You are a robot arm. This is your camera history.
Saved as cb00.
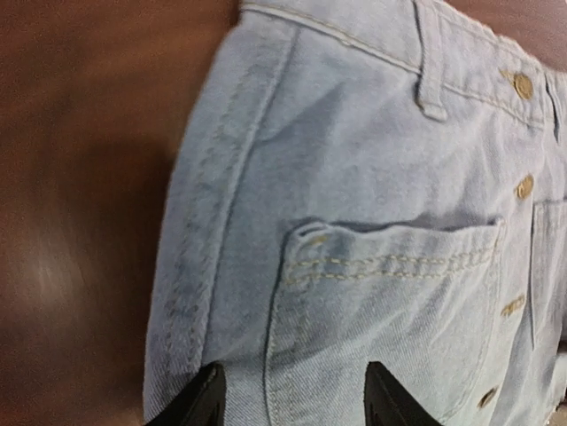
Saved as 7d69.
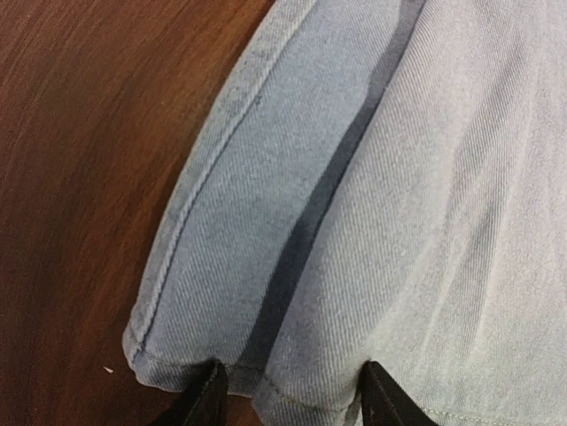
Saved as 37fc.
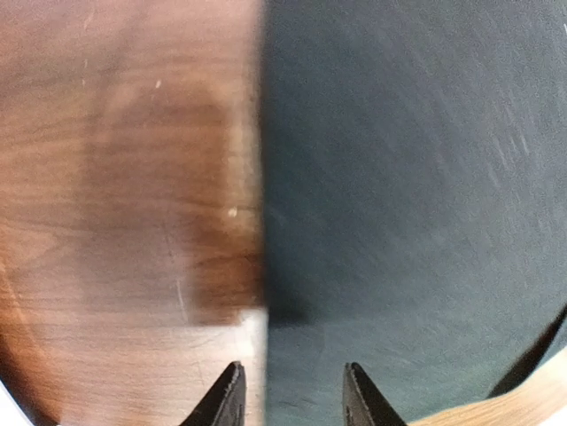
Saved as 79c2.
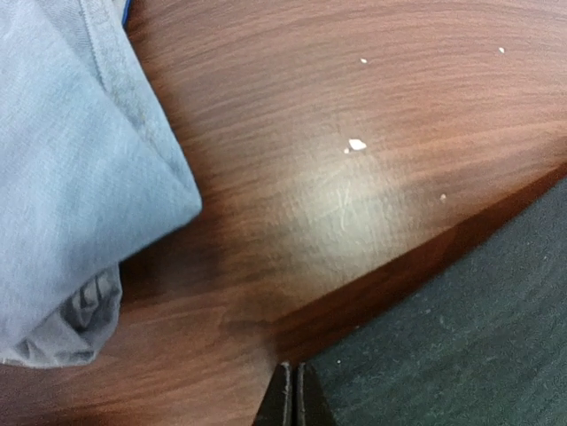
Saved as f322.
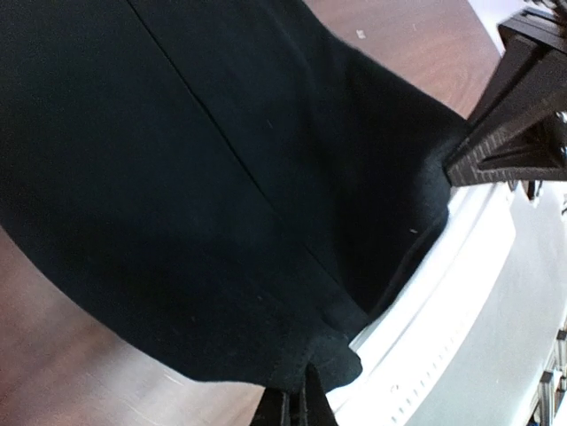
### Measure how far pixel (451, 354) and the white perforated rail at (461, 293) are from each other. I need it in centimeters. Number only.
6.5

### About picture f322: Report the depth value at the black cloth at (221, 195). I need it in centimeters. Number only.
16.8

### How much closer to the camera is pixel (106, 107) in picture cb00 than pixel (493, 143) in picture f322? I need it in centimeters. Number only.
3.1

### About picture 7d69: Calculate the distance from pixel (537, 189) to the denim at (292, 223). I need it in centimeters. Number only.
12.5

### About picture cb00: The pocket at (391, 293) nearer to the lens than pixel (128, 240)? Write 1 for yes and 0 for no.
0

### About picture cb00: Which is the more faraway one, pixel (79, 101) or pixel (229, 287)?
pixel (229, 287)

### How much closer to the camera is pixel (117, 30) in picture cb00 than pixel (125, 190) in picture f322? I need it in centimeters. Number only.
6.9

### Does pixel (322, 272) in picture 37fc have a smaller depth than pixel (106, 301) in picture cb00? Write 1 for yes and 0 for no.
0

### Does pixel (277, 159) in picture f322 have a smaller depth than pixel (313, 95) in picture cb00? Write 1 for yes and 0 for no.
0

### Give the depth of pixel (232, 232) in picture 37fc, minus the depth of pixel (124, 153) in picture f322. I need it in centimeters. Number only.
-4.1

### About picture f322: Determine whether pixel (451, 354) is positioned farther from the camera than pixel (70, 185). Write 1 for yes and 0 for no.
1

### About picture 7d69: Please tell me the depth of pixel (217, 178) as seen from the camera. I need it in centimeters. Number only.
9.7

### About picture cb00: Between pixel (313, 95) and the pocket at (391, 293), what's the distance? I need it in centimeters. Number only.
9.3

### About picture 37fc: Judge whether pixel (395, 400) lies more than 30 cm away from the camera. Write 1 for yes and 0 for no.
0

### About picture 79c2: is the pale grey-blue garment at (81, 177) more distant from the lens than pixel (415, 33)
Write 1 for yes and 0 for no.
0

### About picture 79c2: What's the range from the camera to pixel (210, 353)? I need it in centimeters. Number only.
13.8

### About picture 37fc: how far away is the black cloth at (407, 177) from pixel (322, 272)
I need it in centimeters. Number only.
4.5

